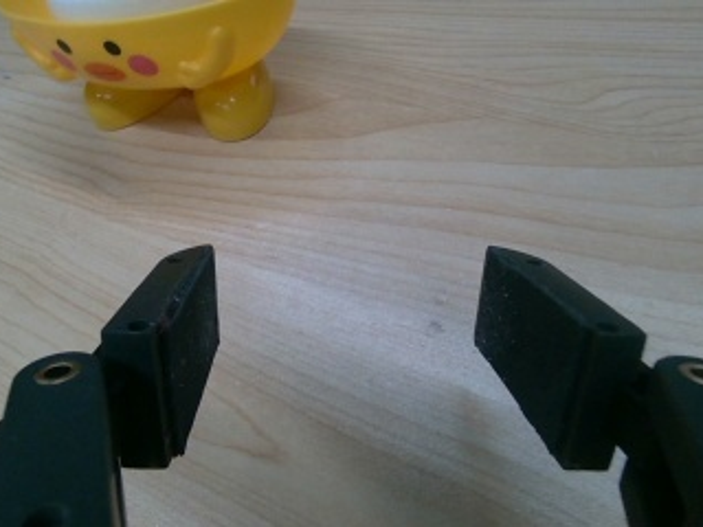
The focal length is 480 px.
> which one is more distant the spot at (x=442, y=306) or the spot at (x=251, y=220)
spot at (x=251, y=220)
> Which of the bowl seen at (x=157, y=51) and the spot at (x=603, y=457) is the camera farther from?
bowl seen at (x=157, y=51)
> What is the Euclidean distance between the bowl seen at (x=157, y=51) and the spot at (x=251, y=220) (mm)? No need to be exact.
62
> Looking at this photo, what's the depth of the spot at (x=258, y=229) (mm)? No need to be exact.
162
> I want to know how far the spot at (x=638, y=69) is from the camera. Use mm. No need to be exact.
184
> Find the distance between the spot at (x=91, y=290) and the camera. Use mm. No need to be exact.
156
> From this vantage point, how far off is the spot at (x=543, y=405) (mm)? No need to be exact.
81
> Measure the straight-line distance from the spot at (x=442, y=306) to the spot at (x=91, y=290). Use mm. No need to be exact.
116
